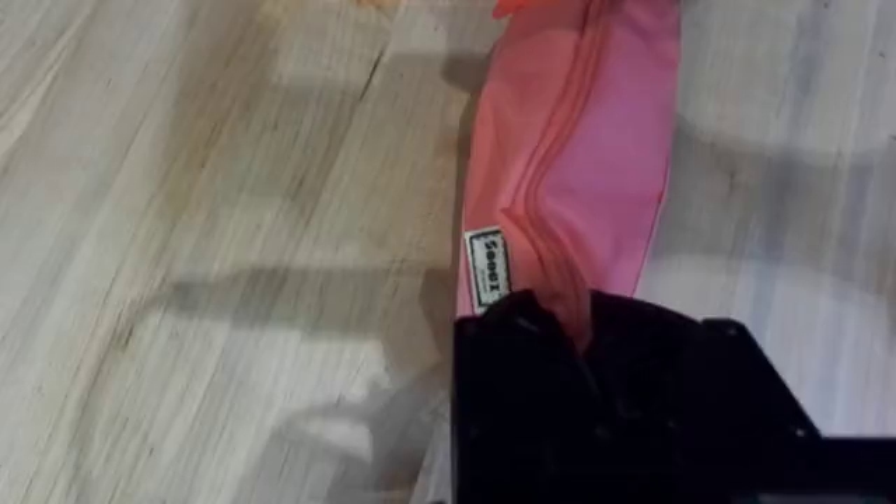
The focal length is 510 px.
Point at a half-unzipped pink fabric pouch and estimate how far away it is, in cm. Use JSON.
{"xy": [574, 126], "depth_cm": 19.4}
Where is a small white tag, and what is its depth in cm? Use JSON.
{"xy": [486, 247], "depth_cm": 20.9}
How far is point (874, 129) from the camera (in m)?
0.314
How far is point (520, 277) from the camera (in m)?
0.185
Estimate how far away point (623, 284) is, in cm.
21.1
